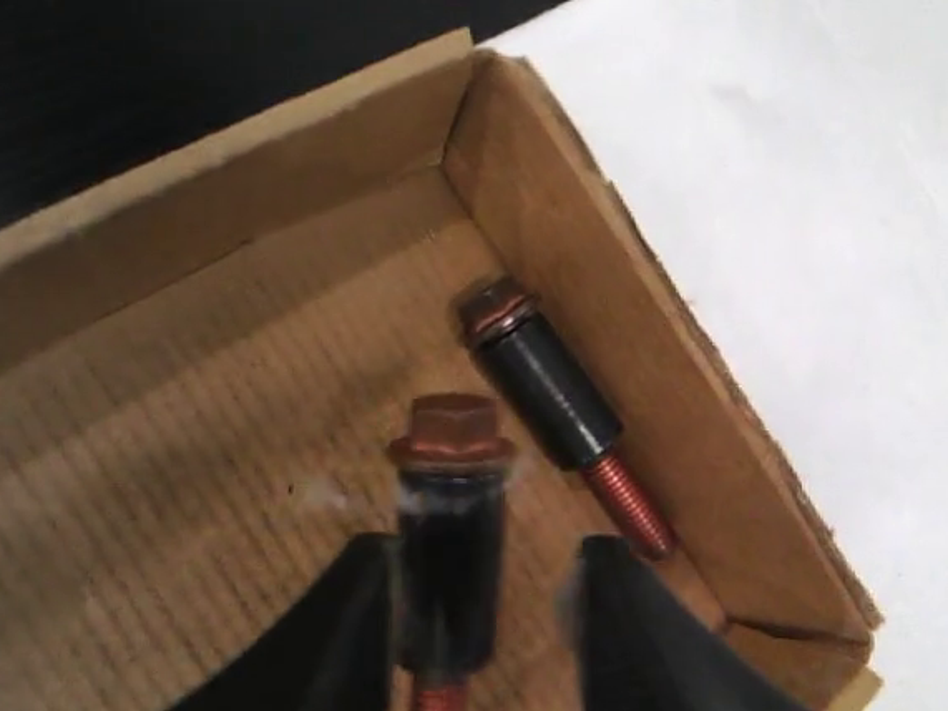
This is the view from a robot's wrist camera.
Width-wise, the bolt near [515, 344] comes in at 1.9 centimeters.
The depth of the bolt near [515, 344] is 17.9 centimeters.
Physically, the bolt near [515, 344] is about 7.5 centimeters in length.
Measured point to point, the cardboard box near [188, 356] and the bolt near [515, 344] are 6.9 centimeters apart.
